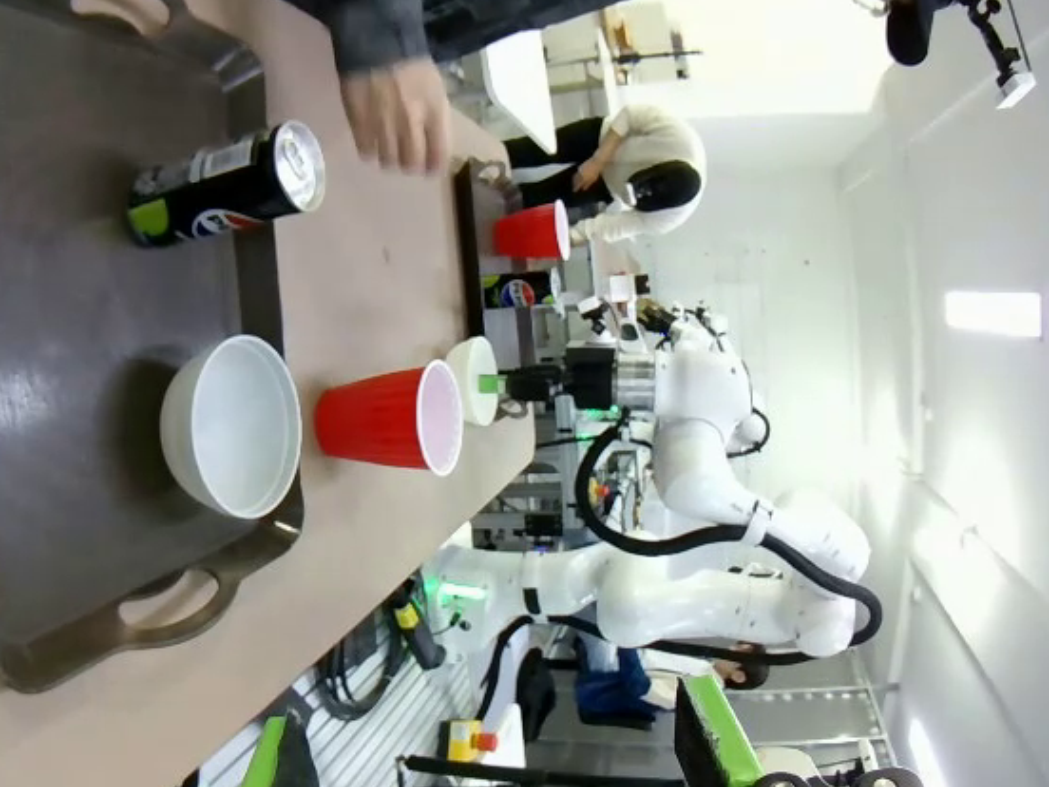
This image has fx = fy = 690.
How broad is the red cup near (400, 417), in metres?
That'd be about 0.08 metres.
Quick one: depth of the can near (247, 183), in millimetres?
Looks like 351 millimetres.
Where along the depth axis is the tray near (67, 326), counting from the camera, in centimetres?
The camera is 35 centimetres from the tray near (67, 326).
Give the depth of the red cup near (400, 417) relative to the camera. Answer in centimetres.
Approximately 56 centimetres.
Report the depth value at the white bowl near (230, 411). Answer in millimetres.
Somewhere near 470 millimetres.
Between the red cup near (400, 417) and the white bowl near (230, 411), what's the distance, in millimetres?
It comes to 146 millimetres.
